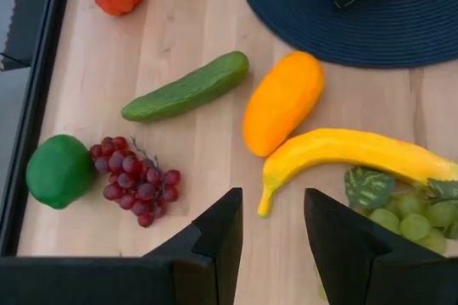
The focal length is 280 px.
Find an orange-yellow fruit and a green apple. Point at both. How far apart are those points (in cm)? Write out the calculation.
Orange-yellow fruit: pixel (283, 101), depth ~ 25.5 cm
Green apple: pixel (58, 169), depth ~ 30.6 cm
Offset across the image ~ 25.4 cm
Depth offset = 30.6 - 25.5 = 5.1 cm
Straight-line distance = sqrt(offset across the image**2 + depth offset**2) = sqrt(25.4**2 + 5.1**2) = 25.9 cm
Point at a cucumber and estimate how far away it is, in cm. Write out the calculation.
Position in the image: (186, 86)
Edge pixels: (132, 120), (248, 62)
Apparent size = sqrt((248 - 132)**2 + (120 - 62)**2) = 130 px
Physical size ~ 15.3 cm
Distance from the camera = focal length * physical size / apparent size = 280 * 15.3 / 130 = 33.0 cm
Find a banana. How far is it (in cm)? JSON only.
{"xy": [372, 152], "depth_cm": 24.1}
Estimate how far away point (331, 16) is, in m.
0.311
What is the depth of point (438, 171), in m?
0.226
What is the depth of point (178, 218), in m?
0.312
